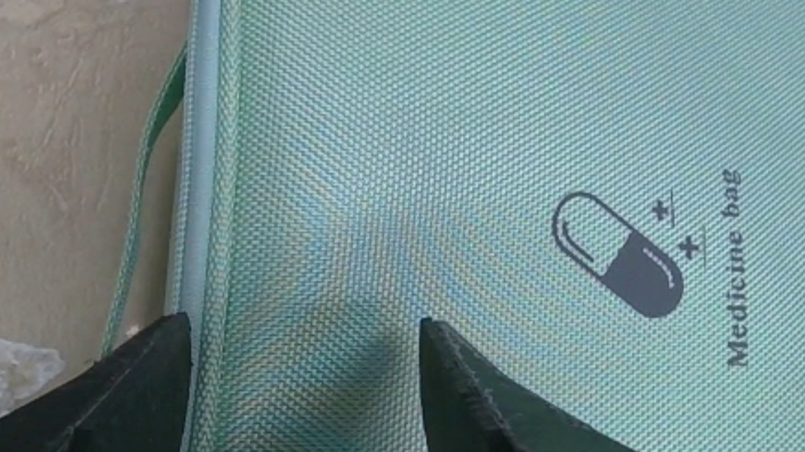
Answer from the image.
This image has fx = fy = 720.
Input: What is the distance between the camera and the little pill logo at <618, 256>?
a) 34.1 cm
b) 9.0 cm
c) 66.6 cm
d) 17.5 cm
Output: d) 17.5 cm
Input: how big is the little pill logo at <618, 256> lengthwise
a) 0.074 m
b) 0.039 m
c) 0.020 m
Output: b) 0.039 m
